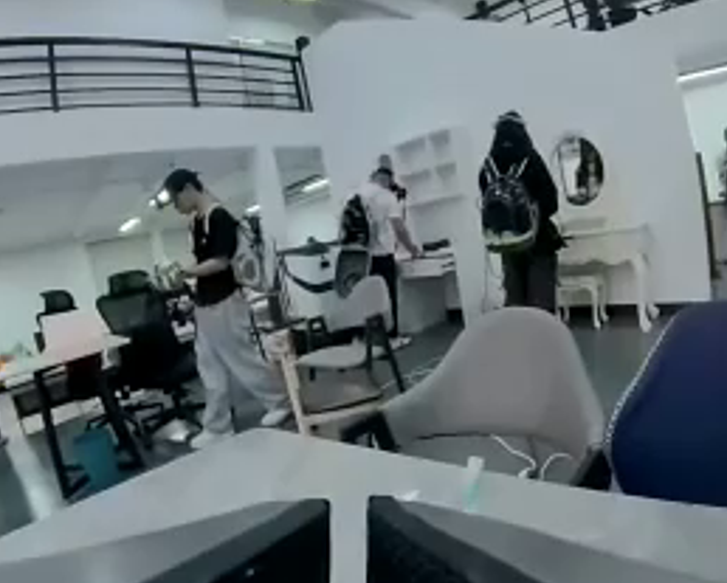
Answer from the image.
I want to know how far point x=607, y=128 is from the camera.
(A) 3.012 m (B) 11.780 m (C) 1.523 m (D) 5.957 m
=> A
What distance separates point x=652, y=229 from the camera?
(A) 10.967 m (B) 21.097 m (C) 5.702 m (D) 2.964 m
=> D
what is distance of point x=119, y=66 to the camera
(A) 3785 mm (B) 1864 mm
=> A
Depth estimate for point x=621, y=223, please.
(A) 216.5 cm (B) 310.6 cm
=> B
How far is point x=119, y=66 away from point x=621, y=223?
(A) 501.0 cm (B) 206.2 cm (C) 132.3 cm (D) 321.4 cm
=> A
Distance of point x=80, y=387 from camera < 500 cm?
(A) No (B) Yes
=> B
